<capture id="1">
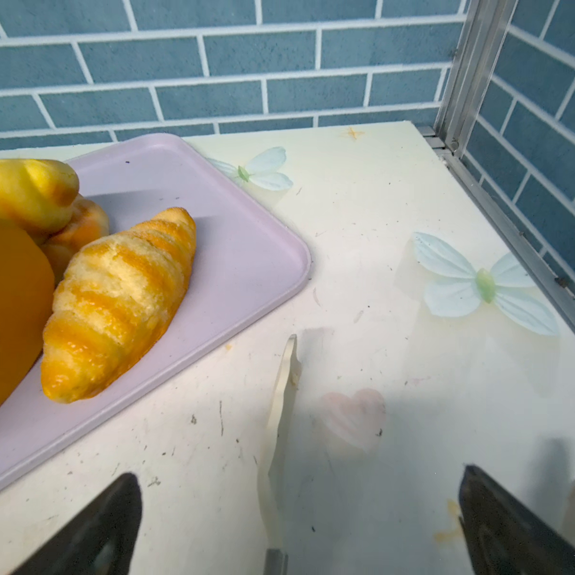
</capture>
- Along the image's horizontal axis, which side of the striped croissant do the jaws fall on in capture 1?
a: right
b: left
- a
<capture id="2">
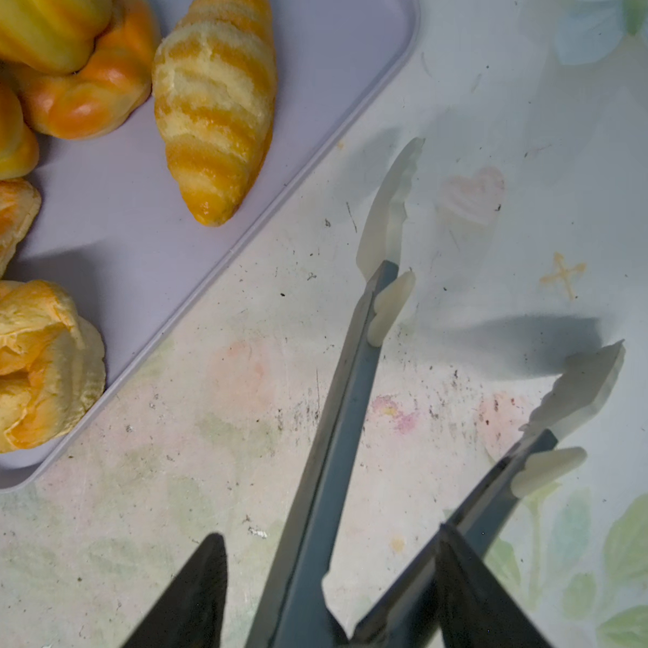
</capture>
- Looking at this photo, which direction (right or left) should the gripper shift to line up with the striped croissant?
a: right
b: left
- b
